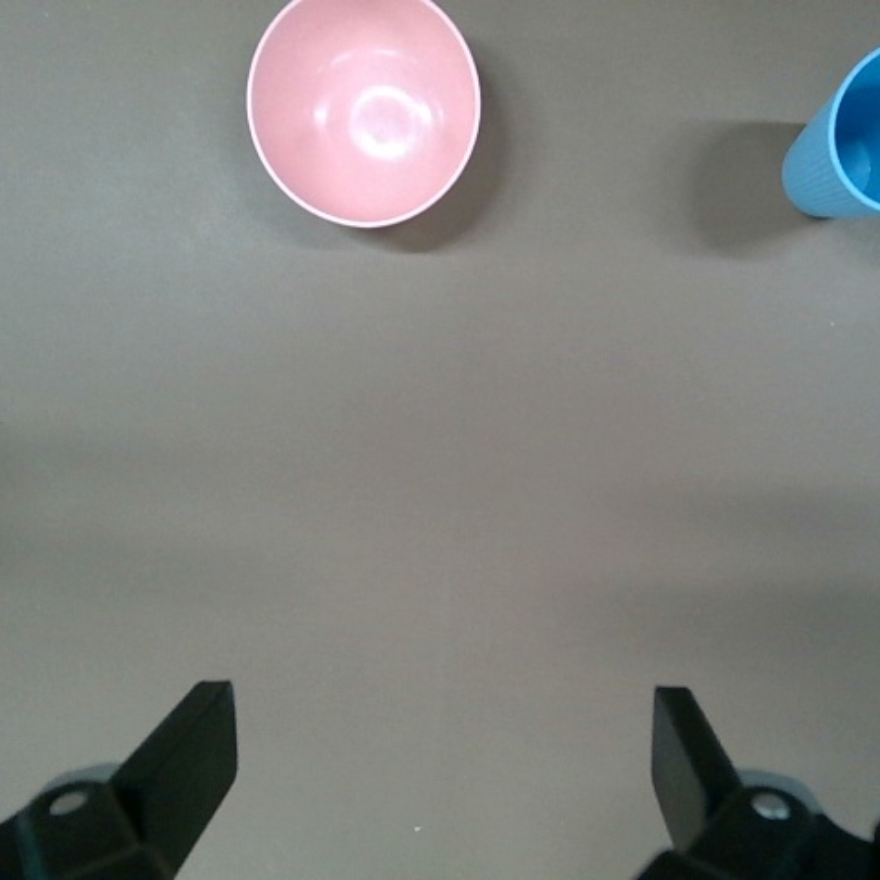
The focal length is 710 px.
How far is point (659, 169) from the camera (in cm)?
45.2
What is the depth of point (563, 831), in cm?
53.4
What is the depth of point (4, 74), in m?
0.462
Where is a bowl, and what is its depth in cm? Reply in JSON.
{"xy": [365, 90], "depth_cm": 44.5}
